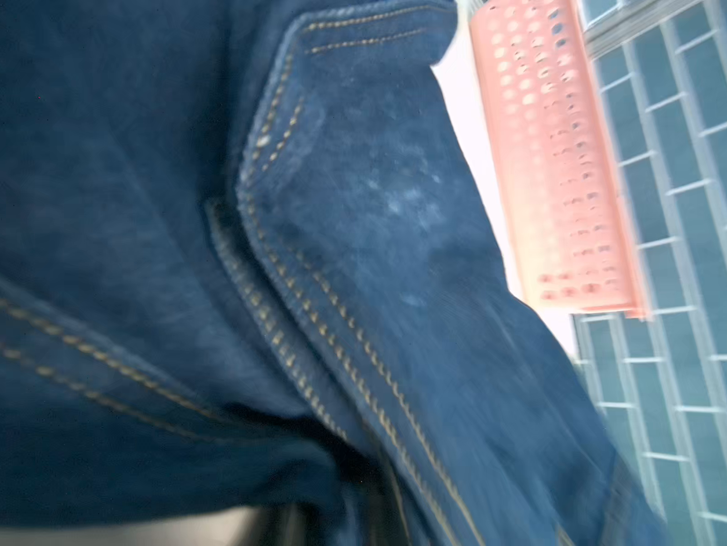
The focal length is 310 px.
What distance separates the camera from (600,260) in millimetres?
286

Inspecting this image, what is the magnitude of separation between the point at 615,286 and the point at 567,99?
0.16m

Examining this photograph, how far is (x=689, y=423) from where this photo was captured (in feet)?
1.54

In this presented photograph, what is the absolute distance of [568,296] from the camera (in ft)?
0.98

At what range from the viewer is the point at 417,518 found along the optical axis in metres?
0.08

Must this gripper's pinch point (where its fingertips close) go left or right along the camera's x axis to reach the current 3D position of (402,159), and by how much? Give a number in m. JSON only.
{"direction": "right", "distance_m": 0.027}

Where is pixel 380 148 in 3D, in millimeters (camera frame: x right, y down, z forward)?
(6, -45, 125)

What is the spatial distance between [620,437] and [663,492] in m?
0.07

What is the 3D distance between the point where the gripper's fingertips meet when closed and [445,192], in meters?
0.13

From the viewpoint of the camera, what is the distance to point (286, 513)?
0.07 metres

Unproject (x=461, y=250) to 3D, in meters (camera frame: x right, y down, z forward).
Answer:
(0.047, -0.009, 0.157)

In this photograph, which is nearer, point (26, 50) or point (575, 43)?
point (26, 50)

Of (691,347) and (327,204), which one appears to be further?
(691,347)

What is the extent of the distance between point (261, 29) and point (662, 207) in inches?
25.27

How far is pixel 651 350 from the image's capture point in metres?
0.51

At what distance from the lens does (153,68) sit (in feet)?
0.22

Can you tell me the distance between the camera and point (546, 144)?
31.6cm

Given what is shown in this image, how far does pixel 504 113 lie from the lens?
34.2cm

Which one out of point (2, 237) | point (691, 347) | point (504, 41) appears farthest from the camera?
point (691, 347)

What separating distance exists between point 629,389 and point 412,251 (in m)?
0.58

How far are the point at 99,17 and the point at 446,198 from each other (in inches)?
5.31

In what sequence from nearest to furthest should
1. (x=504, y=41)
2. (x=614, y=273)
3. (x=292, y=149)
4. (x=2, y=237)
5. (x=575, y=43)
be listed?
(x=2, y=237) < (x=292, y=149) < (x=614, y=273) < (x=575, y=43) < (x=504, y=41)

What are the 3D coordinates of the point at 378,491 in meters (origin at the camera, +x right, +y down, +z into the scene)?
(0.004, 0.052, 0.076)

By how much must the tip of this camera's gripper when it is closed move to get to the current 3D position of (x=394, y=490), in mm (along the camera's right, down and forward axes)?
(19, -4, -11)

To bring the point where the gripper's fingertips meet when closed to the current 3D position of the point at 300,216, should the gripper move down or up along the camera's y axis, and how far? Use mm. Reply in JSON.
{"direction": "up", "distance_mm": 72}

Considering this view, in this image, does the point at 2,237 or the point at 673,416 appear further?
the point at 673,416

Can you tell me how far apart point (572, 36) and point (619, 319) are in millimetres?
413
